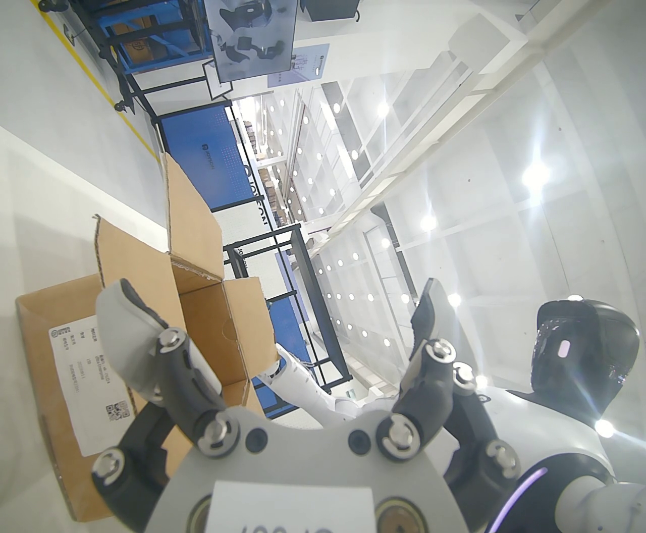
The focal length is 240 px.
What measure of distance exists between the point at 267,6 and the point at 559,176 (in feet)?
16.315

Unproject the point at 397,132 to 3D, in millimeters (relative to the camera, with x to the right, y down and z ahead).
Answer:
(1808, -2806, 4824)

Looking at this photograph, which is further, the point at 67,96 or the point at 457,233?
the point at 457,233

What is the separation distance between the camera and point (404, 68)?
3654mm

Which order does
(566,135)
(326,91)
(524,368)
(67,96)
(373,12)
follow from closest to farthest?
1. (67,96)
2. (373,12)
3. (566,135)
4. (524,368)
5. (326,91)

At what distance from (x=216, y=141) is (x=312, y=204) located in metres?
3.644

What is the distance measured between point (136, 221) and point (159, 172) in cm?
293.9

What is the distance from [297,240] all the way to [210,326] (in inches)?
30.50

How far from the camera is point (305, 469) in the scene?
5.5 cm

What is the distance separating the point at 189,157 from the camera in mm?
3158

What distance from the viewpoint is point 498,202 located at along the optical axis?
4132 mm

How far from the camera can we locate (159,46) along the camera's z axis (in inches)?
90.29

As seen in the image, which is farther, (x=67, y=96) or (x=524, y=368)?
(x=524, y=368)

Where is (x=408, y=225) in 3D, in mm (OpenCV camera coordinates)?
(2455, -1105, 5904)

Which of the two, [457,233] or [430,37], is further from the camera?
[457,233]

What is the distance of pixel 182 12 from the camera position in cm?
198.3

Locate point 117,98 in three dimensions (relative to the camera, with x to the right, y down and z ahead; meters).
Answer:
(-1.876, -1.689, 2.206)

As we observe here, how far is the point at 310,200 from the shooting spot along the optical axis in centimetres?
657.6

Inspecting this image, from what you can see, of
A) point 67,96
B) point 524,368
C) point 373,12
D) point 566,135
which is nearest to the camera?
point 67,96

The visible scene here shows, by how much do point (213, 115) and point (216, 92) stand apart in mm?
654

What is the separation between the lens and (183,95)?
297.4cm

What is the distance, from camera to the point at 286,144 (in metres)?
6.014

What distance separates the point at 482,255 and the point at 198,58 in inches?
215.28
